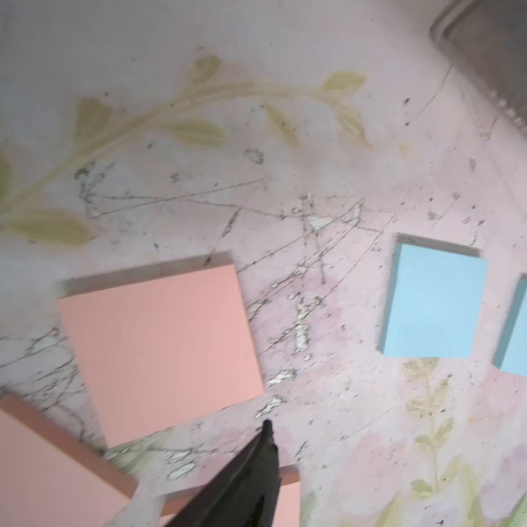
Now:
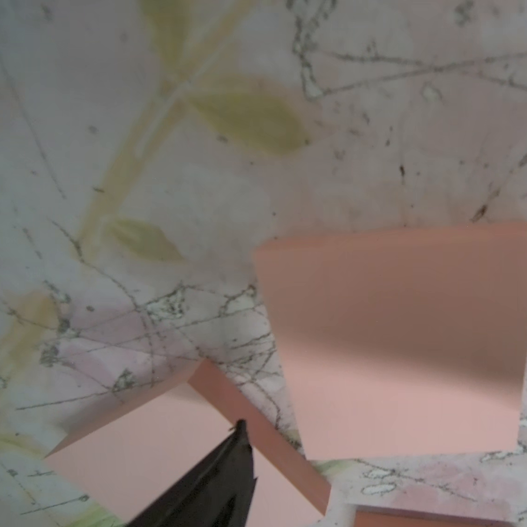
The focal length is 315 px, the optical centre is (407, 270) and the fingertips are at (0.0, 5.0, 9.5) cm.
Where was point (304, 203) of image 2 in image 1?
[94, 270]
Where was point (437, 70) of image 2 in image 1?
[166, 200]
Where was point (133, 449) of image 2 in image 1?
out of view
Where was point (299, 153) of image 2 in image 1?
[87, 244]
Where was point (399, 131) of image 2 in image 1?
[151, 227]
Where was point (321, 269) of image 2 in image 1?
[107, 303]
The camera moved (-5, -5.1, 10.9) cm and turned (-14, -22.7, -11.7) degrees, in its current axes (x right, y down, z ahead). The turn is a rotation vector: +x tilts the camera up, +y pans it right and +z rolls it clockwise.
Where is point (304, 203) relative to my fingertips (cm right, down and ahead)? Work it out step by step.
Same point in image 1: (94, 270)
Lens distortion: small, but non-square pixels can throw off triangulation
Estimated depth ≈ 8.8 cm
Right of the camera = (x - centre x) * depth / focal length = (304 - 407) * 8.8 / 315 = -2.9 cm
Down from the camera = (y - centre y) * depth / focal length = (203 - 270) * 8.8 / 315 = -1.9 cm
From the fingertips = (right, down, depth) - fingertips = (-2.9, -1.9, 8.8) - (0.0, 5.0, 9.5) = (-2.9, -6.9, -0.7) cm
Between the fingers? no
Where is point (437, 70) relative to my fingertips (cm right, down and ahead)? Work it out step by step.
Same point in image 1: (166, 200)
Lens distortion: small
Without the rotation = (166, 200) rotated by (14, 22.7, 11.7) degrees = (335, 101)
Parallax in x = 335 - 437 = -102 px
Pixels from centre = 335 - 407 = -72 px
Depth = (focal length * move right - pixels from centre * move ahead) / parallax = (315 * (-5) - (-72) * 10.9) / (-102) = (-1575 - (-784.8)) / (-102) = -790.2 / (-102) = 7.7 cm
Right of the camera ≈ 0.8 cm
Down from the camera ≈ -4.5 cm
From the fingertips = (right, down, depth) - fingertips = (0.8, -4.5, 7.7) - (0.0, 5.0, 9.5) = (0.8, -9.5, -1.8) cm
Between the fingers? no
